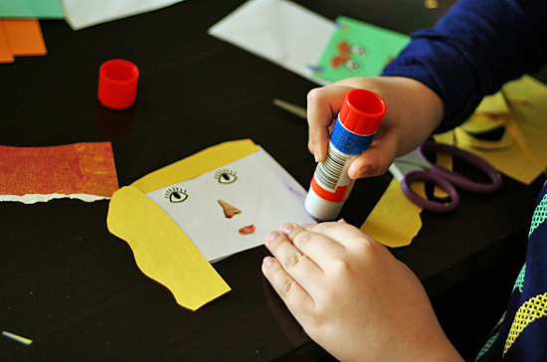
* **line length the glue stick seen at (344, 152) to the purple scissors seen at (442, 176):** 12.3 cm
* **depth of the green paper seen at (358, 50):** 67.2 cm
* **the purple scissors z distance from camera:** 53.8 cm
